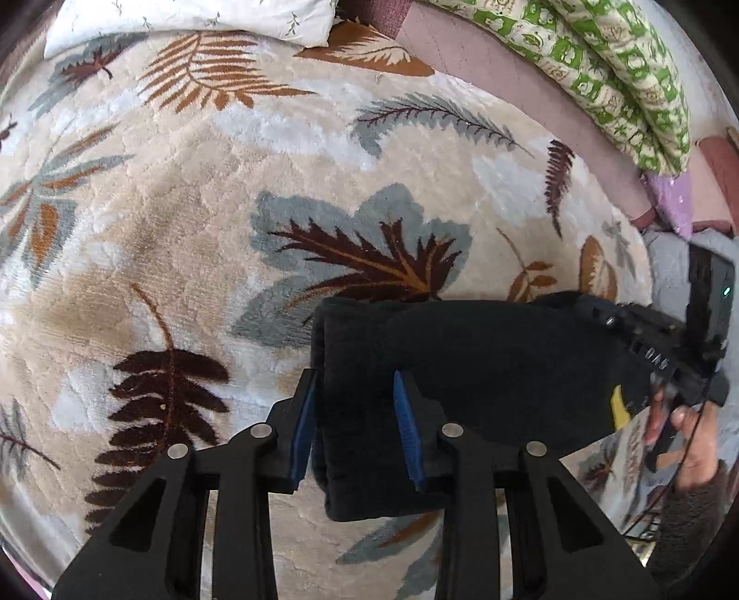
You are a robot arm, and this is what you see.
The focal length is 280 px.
* **the leaf-patterned blanket at 185,222 distance from viewpoint:** 0.134 meters.
* **distance between the black pants at 462,379 and the leaf-patterned blanket at 185,222:** 0.171 meters.
* **the spot at 541,94 observed depth:** 0.252 meters.
* **the spot at 252,392 distance from lens:** 0.129 meters.
* **Euclidean distance the spot at 541,94 to the spot at 235,135:** 0.397 meters.
* **the spot at 235,135 behind the black pants at 462,379 (depth):** 0.021 meters.
